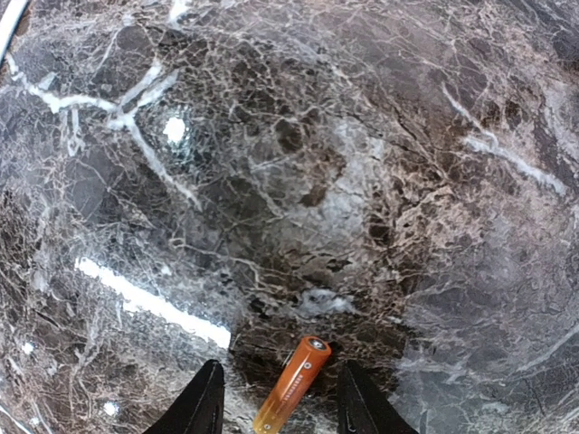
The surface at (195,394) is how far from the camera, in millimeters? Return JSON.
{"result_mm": 71}
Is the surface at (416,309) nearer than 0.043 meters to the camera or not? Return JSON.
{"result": false}
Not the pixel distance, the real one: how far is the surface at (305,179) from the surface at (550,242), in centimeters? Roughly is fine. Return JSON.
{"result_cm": 9}
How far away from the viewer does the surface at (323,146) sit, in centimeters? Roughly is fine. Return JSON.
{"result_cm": 9}
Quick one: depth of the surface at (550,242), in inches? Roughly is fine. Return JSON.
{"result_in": 3}
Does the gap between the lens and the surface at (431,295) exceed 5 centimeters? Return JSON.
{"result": true}
